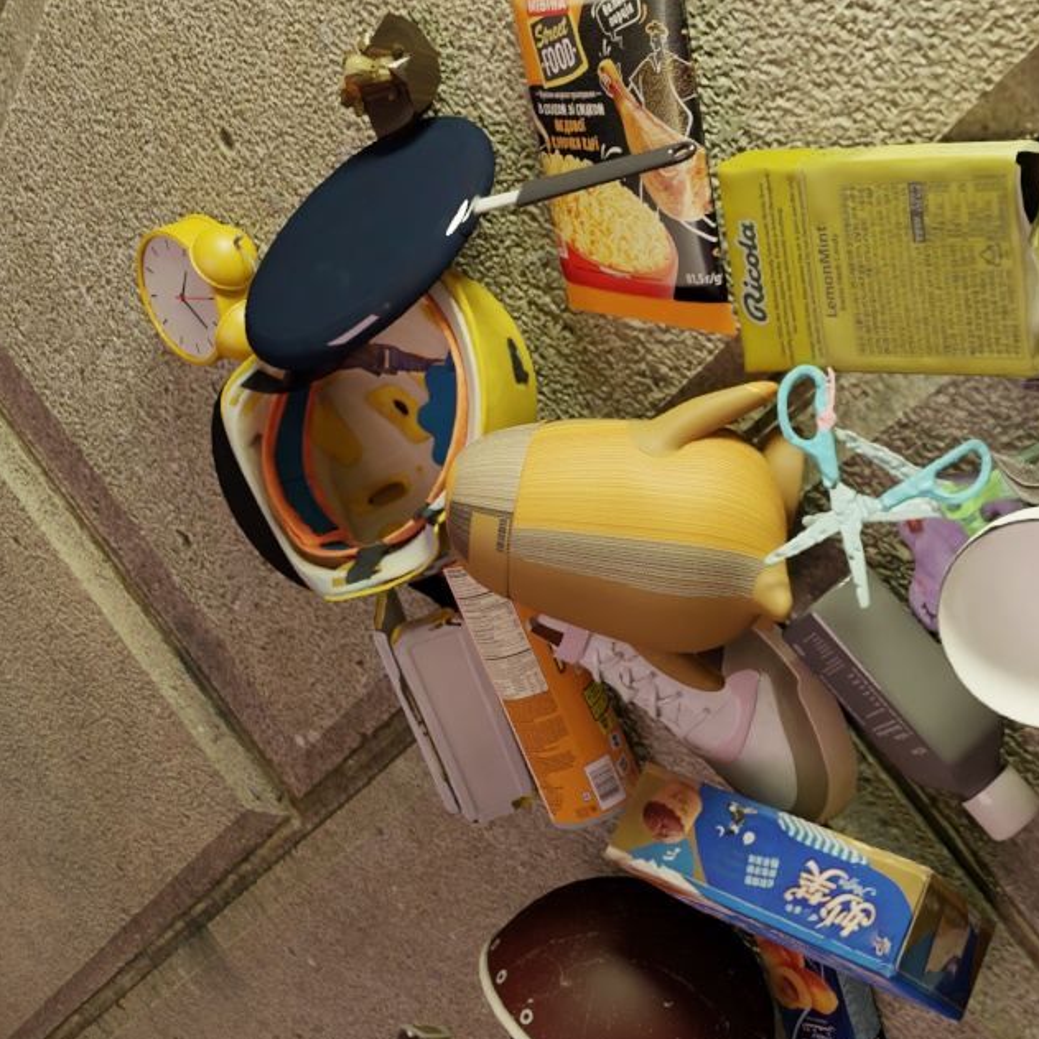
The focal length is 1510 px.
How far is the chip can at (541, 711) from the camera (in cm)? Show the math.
Edges: (456, 566), (572, 827)
Real span parallel to the image plane ≈ 20.6 cm
Span in the image = √((572 − 456)² + (827 − 566)²) = 286 px
Depth = focal length × real span / span in the image = 1510 × 20.6 / 286 = 108.8 cm
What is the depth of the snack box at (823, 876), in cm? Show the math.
Edges: (624, 809), (981, 965)
Real span parallel to the image plane ≈ 24.7 cm
Span in the image = √((981 − 624)² + (965 − 809)²) = 390 px
Depth = focal length × real span / span in the image = 1510 × 24.7 / 390 = 95.6 cm
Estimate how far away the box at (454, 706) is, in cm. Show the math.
Edges: (394, 591), (494, 820)
Real span parallel to the image plane ≈ 19.2 cm
Span in the image = √((494 − 394)² + (820 − 591)²) = 250 px
Depth = focal length × real span / span in the image = 1510 × 19.2 / 250 = 116.0 cm
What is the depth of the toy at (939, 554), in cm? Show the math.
Edges: (1000, 470), (908, 599)
Real span parallel to the image plane ≈ 8.9 cm
Span in the image = √((1000 − 908)² + (599 − 470)²) = 158 px
Depth = focal length × real span / span in the image = 1510 × 8.9 / 158 = 85.1 cm
